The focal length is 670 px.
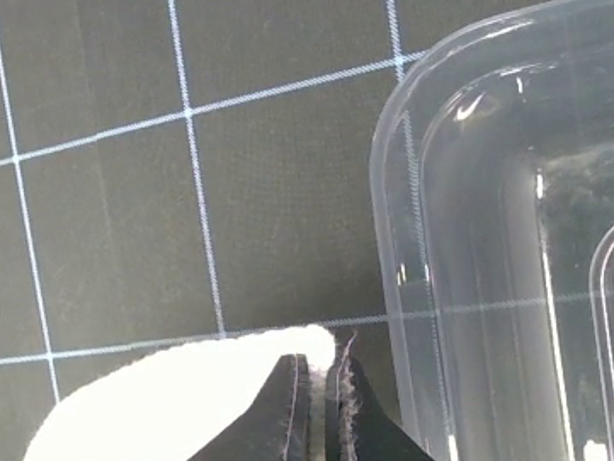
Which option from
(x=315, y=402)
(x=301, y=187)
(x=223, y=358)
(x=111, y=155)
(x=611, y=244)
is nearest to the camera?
(x=315, y=402)

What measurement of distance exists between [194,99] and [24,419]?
203 millimetres

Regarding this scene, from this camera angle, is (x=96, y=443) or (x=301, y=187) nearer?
(x=96, y=443)

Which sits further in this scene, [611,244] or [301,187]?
[301,187]

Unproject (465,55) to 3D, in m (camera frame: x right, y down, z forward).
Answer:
(0.045, -0.050, 0.193)

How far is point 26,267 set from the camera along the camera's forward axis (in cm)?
36.7

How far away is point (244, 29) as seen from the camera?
31.6cm

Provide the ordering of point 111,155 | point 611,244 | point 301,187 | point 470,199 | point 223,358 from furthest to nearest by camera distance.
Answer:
point 111,155 > point 301,187 > point 470,199 > point 611,244 > point 223,358

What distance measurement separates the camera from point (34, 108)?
14.25 inches

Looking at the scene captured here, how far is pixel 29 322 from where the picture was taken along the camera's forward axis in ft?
1.20

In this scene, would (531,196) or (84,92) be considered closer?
(531,196)

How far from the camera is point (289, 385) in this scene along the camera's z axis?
0.12 m

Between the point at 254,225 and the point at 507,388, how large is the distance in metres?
0.14

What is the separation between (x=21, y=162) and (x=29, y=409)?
13.6 centimetres

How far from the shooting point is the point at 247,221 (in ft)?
1.04

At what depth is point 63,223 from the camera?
356 mm

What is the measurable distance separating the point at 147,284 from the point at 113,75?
105 mm

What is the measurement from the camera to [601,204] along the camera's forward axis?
0.26 m

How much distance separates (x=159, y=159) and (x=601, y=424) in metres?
0.23

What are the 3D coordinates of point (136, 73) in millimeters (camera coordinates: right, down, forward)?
(-83, -76, 338)

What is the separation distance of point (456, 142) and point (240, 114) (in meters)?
0.14

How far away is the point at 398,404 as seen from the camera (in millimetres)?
286

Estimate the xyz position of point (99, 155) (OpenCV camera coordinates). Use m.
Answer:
(-0.105, -0.037, 0.347)
